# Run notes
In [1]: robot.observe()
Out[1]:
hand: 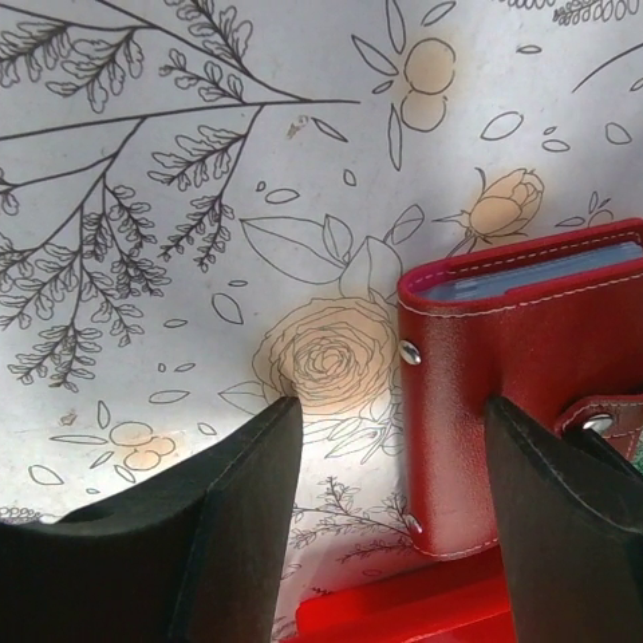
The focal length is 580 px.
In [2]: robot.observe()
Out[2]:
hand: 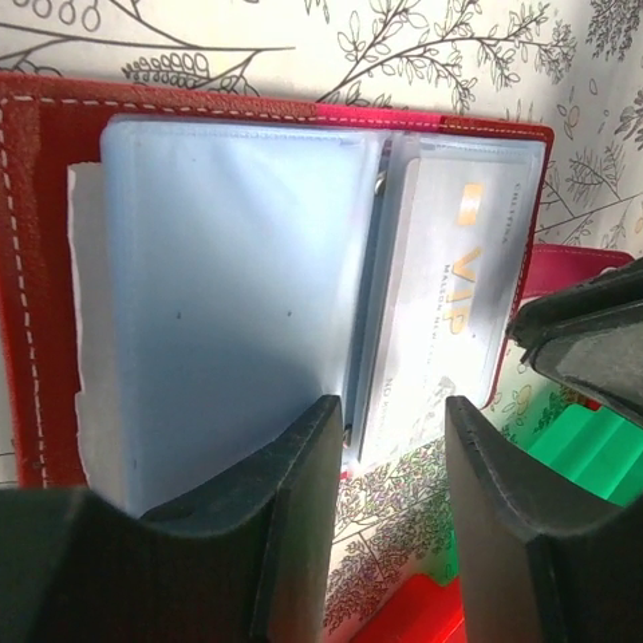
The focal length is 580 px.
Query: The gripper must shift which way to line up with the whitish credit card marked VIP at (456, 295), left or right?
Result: Right, I think.
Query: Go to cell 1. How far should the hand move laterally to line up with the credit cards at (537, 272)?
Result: My estimate is 3.4 centimeters to the right.
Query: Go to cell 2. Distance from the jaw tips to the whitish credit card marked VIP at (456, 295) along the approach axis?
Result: I'd say 3.0 centimeters.
